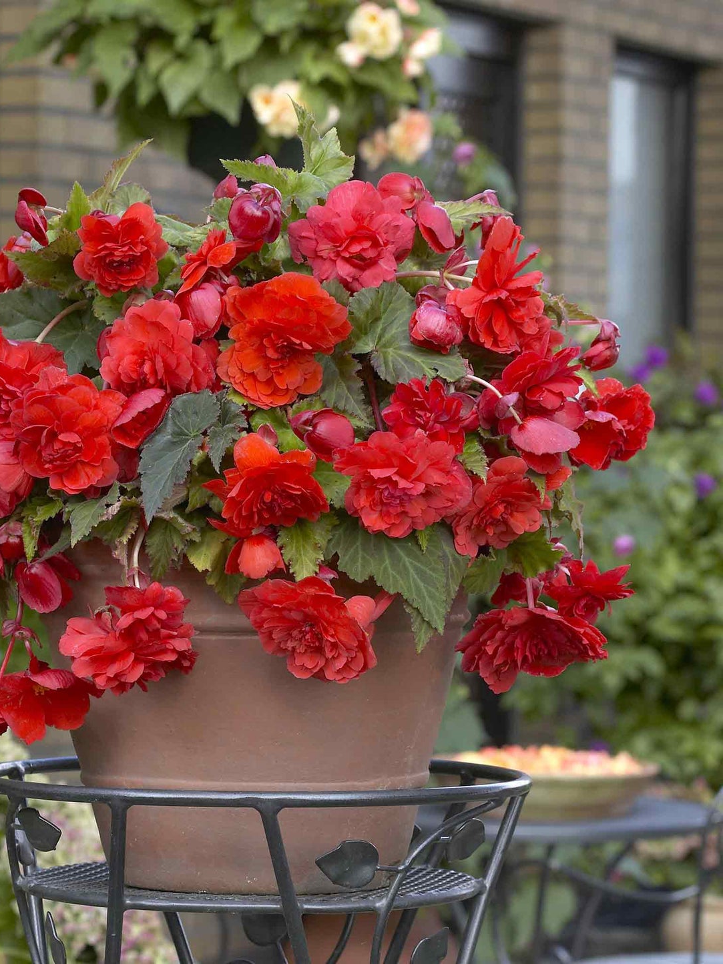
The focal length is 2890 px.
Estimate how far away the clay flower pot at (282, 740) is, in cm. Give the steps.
Endpoints: (46, 622), (464, 622)
Real span ~ 31.0 cm
Apparent span = 464 - 46 = 418 px
Depth = focal length * real span / apparent span = 2890 * 31.0 / 418 = 214.3 cm
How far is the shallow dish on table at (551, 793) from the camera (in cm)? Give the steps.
Endpoints: (455, 760), (640, 761)
Real span ~ 28.9 cm
Apparent span = sqrt((640 - 455)**2 + (761 - 760)**2) = 185 px
Depth = focal length * real span / apparent span = 2890 * 28.9 / 185 = 451.5 cm
